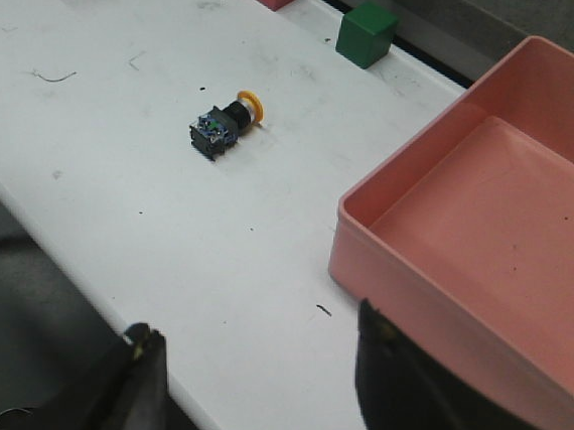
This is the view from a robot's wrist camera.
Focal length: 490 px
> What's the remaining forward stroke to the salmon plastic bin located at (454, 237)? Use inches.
The salmon plastic bin located at (454, 237) is 13.7 inches ahead.
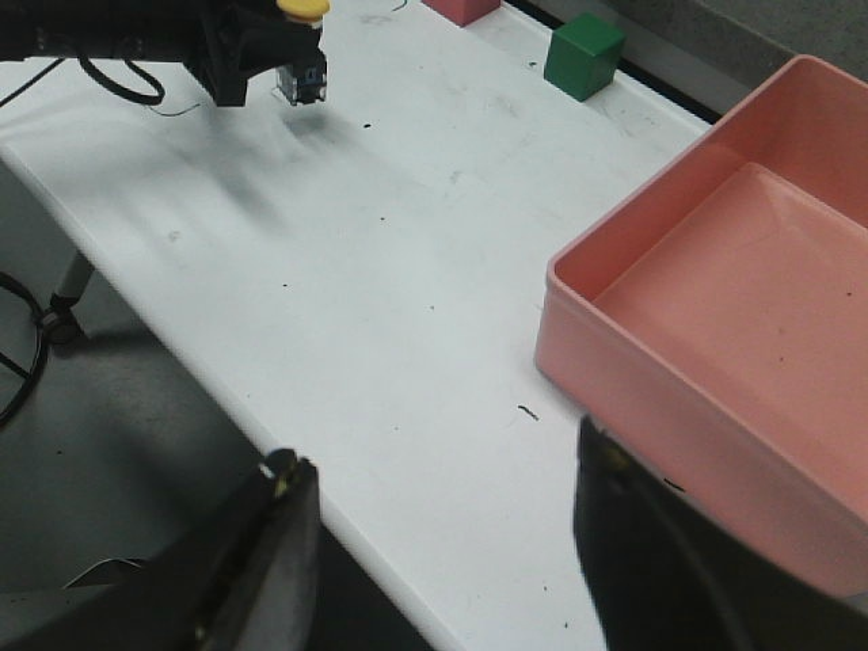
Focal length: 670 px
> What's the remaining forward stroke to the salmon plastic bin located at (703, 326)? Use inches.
The salmon plastic bin located at (703, 326) is 14.0 inches ahead.
